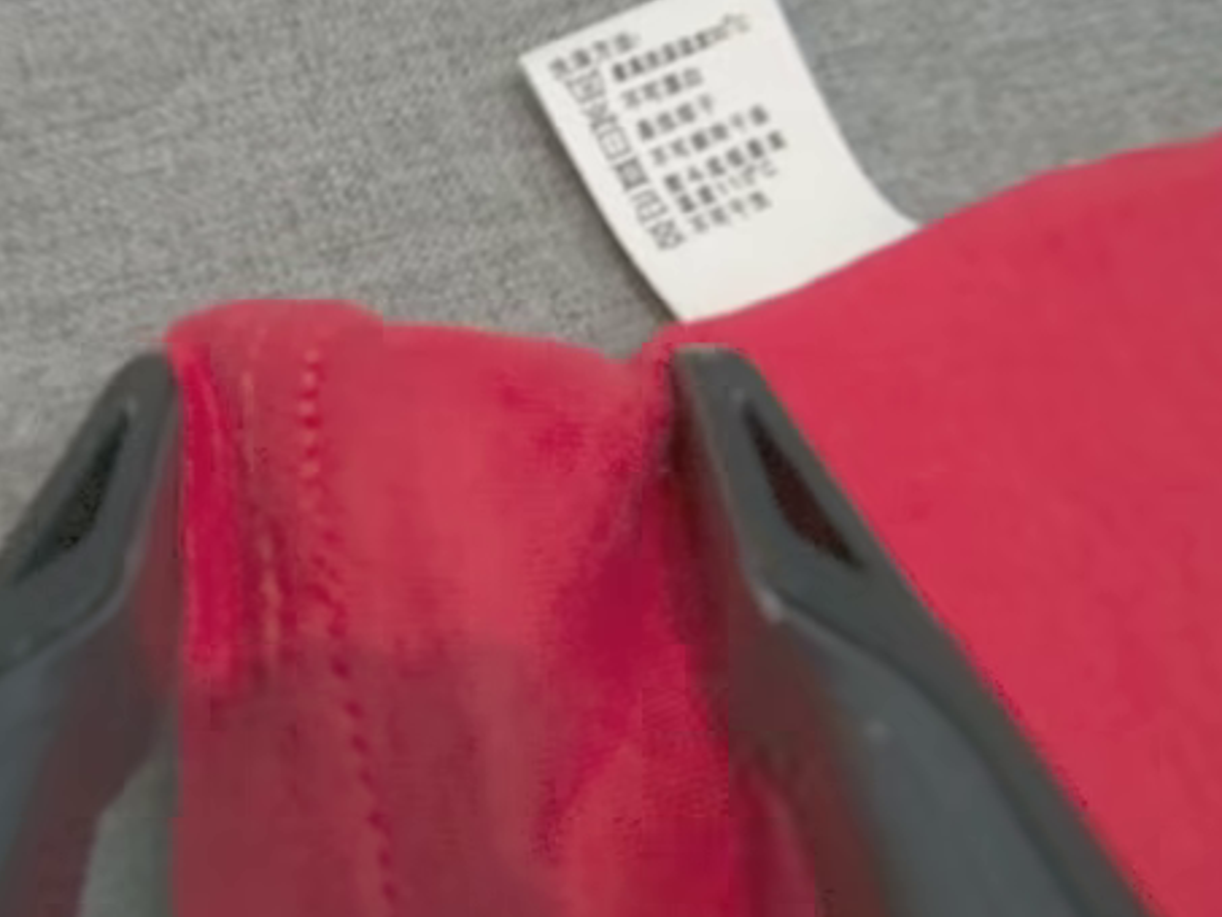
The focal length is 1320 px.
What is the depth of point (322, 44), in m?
0.123
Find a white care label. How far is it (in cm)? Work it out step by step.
Pixel: (713, 138)
Edges: (632, 8), (794, 285)
Size in pixels = sqrt((794 - 632)^2 + (285 - 8)^2) = 321 px
True size ≈ 3.1 cm
Depth = focal length * true size / size in pixels = 1320 * 3.1 / 321 = 12.7 cm
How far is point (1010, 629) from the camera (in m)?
0.107
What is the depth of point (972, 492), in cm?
11.2
